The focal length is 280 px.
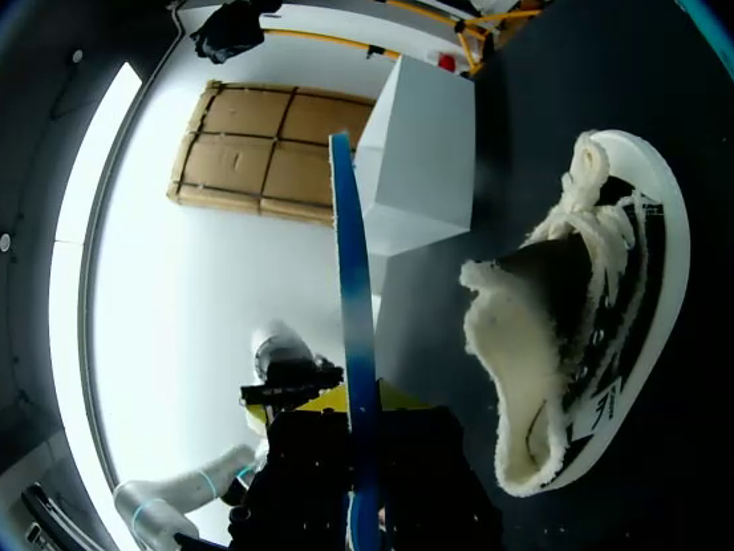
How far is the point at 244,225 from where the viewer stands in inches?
56.53

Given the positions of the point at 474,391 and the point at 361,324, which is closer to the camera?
the point at 361,324

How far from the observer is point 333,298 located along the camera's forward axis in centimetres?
153.6

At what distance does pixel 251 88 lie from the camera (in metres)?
1.321

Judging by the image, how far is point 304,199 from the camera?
138.3cm

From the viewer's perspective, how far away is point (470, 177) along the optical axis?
371 millimetres

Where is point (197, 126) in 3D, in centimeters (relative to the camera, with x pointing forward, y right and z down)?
(124.7, -98.5, -87.0)

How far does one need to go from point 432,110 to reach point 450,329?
12.71 inches

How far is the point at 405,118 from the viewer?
1.152 ft

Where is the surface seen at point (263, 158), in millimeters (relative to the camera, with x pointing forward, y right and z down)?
(1341, -552, -627)

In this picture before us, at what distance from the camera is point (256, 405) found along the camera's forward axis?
314mm

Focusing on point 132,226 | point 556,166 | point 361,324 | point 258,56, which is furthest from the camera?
point 258,56

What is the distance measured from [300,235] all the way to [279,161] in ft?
1.397

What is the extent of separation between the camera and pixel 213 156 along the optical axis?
4.204 feet

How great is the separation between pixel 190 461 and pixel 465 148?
2.145 meters

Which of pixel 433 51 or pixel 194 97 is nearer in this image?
pixel 194 97

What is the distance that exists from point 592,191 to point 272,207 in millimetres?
1424

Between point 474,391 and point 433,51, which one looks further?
point 433,51

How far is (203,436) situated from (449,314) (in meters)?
1.759

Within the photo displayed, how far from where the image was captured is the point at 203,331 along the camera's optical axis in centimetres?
137.7

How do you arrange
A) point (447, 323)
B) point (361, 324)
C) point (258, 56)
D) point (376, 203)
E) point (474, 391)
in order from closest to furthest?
point (361, 324), point (474, 391), point (376, 203), point (447, 323), point (258, 56)

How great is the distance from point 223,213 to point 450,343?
146.2cm

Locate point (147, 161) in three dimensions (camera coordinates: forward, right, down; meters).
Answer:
(1.299, -1.419, -0.752)
